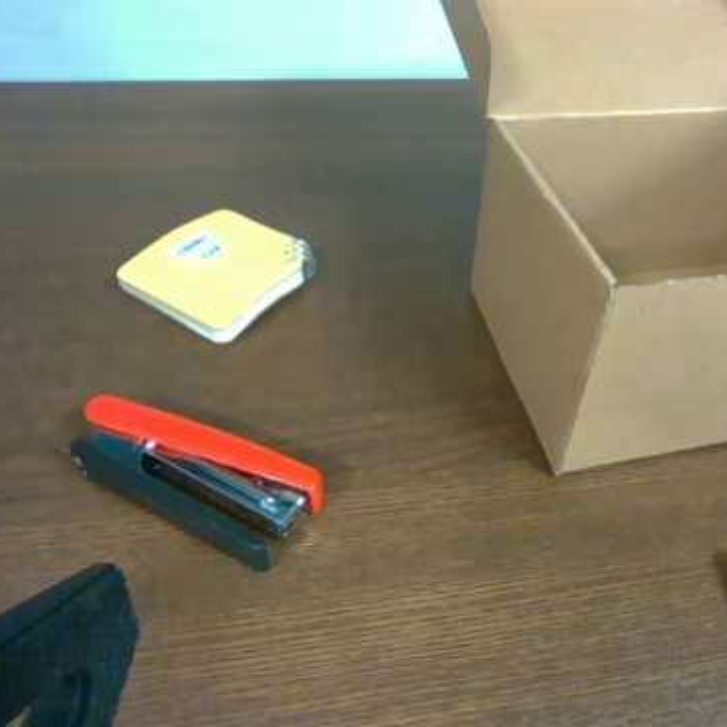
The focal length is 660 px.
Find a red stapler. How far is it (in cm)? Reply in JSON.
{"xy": [219, 483], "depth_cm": 24.9}
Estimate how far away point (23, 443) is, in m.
0.275
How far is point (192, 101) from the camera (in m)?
0.520
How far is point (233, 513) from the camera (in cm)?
24.7
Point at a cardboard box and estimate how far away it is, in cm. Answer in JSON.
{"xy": [721, 285], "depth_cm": 22.7}
